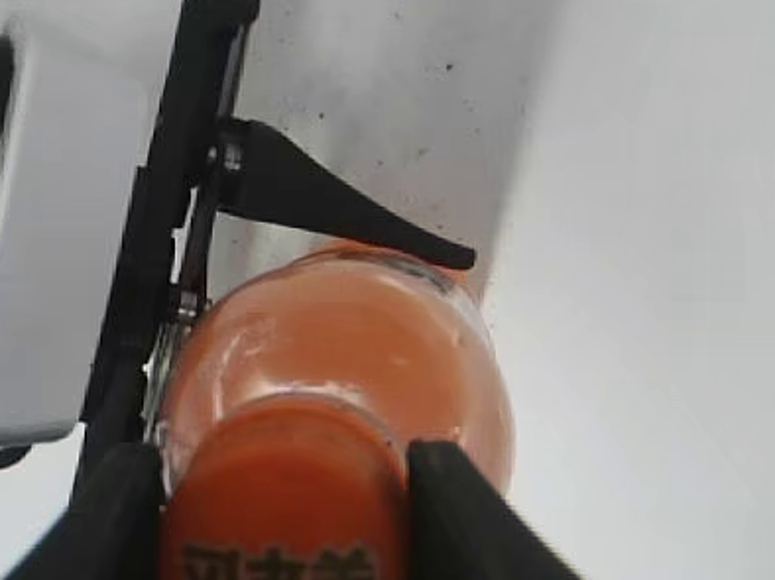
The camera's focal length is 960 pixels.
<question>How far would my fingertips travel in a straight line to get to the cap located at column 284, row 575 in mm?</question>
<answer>7 mm</answer>
